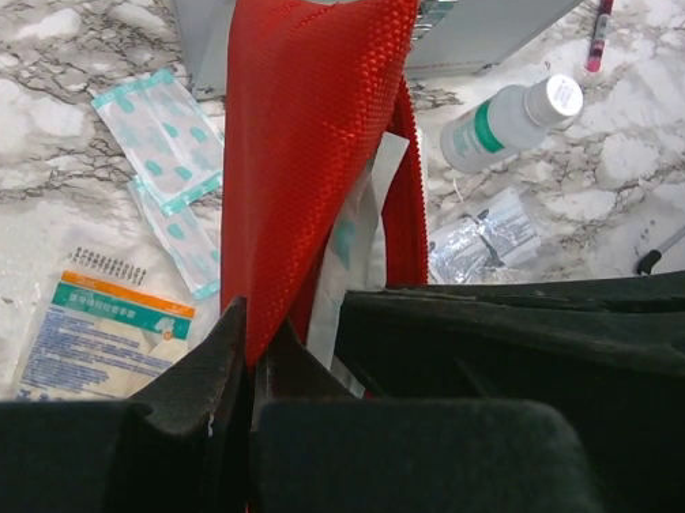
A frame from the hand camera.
[request] will need to grip the white bottle at 514,123, how wide is it
(Unit: inches) Digits only.
[reply] 1.7
[request] How long does the white bottle at 514,123 measure from end to end? (Unit: inches) Digits only.
[reply] 4.1
[request] Which is more close to camera, the white bottle at 514,123 or the red woven fabric pouch at 316,86?
[reply] red woven fabric pouch
[request] Now find how far the metal latch at 435,4 is from the white bottle at 514,123. (Unit: inches) Digits only.
[reply] 4.0
